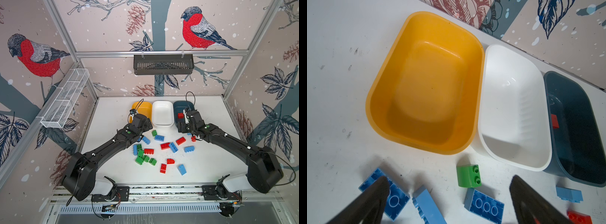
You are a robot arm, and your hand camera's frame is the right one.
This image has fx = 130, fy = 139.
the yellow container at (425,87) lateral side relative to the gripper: Left.
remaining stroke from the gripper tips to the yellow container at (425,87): 197 mm.
